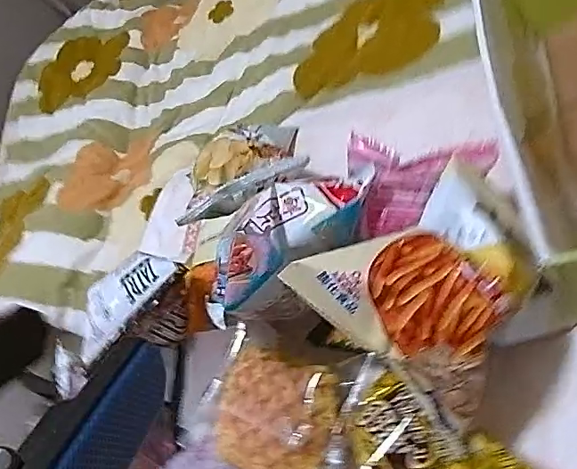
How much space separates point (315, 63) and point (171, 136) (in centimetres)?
32.6

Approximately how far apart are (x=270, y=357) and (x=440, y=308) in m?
0.145

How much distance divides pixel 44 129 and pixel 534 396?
51.38 inches

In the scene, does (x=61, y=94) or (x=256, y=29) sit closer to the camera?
(x=256, y=29)

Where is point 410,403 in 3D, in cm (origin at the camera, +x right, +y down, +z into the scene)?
(6.2, 9.2, 28.1)

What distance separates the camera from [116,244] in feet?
3.030

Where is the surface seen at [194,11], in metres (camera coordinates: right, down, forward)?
(-0.261, -0.566, 1.332)

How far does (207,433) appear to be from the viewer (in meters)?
0.363

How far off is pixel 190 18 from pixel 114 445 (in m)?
1.368

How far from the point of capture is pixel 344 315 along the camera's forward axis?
0.253 meters

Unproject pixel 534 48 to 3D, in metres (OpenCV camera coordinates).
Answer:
(0.178, -0.136, 0.357)

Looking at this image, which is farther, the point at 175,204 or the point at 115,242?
the point at 115,242

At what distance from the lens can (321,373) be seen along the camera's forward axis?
1.064ft

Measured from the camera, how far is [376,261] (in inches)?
9.78

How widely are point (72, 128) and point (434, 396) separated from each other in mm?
1170

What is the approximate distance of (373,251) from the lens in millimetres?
254

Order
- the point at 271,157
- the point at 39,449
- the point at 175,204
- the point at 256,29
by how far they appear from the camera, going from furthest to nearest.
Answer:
the point at 256,29 → the point at 175,204 → the point at 271,157 → the point at 39,449

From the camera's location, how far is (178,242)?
1.776ft

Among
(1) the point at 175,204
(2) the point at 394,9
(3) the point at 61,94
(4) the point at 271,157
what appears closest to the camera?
(4) the point at 271,157

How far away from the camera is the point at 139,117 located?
118.4 centimetres

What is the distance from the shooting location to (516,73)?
0.923 feet

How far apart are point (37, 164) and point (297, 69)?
2.267 ft
